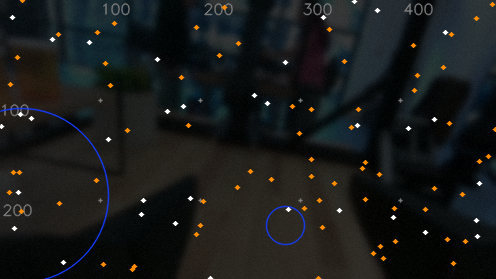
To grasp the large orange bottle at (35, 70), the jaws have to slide left.
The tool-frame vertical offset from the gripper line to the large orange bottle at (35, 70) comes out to 36 millimetres up.
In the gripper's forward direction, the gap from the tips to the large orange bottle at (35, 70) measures 198 millimetres.
